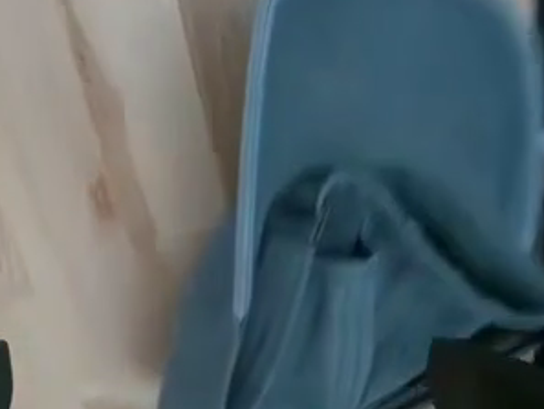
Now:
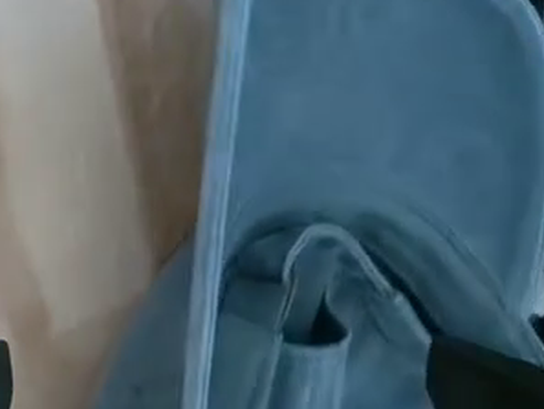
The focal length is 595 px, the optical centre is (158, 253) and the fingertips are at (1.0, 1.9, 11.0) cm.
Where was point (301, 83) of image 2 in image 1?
[326, 73]
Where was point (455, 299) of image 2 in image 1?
[464, 230]
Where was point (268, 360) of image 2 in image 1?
[304, 263]
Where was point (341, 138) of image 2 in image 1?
[360, 112]
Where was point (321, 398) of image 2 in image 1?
[354, 300]
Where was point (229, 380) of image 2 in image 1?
[275, 279]
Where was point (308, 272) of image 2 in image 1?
[344, 209]
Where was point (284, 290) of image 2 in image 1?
[317, 218]
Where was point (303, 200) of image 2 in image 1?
[333, 156]
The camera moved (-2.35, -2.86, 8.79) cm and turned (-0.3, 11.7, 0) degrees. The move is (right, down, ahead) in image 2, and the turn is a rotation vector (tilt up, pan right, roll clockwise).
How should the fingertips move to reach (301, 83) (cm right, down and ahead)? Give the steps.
Match in image 1: (326, 73)
Lens distortion: small
With the camera's turn undone = (326, 73) rotated by (0.3, -11.7, 0) degrees = (200, 76)
Parallax in x = 200 − 301 = -101 px
Pixels from centre = 200 − 158 = 42 px
Depth = (focal length × move right − pixels from centre × move ahead) / parallax = (595 × (-2.35) − 42 × 8.79) / (-101) = (-1398.25 − 369.18) / (-101) = -1767.43 / (-101) = 17.5 cm
Right of the camera = (x − centre x) × depth / focal length = (301 − 158) × 17.5 / 595 = 4.2 cm
Down from the camera = (y − centre y) × depth / focal length = (83 − 253) × 17.5 / 595 = -5.0 cm
Offset = (right, down, depth) − fingertips = (4.2, -5.0, 17.5) − (1.0, 1.9, 11.0) = (3.2, -6.9, 6.5) cm
Would the fingertips close on that exact spot? no
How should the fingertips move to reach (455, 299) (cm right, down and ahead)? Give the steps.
Match in image 1: (464, 230)
Lens distortion: small
With the camera's turn undone = (464, 230) rotated by (0.3, -11.7, 0) degrees = (323, 229)
Parallax in x = 323 − 455 = -132 px
Pixels from centre = 323 − 158 = 165 px
Depth = (focal length × move right − pixels from centre × move ahead) / parallax = (595 × (-2.35) − 165 × 8.79) / (-132) = (-1398.25 − 1450.35) / (-132) = -2848.6 / (-132) = 21.6 cm
Right of the camera = (x − centre x) × depth / focal length = (455 − 158) × 21.6 / 595 = 10.8 cm
Down from the camera = (y − centre y) × depth / focal length = (299 − 253) × 21.6 / 595 = 1.7 cm
Offset = (right, down, depth) − fingertips = (10.8, 1.7, 21.6) − (1.0, 1.9, 11.0) = (9.8, -0.2, 10.6) cm
Would the fingertips close on that exact spot? no
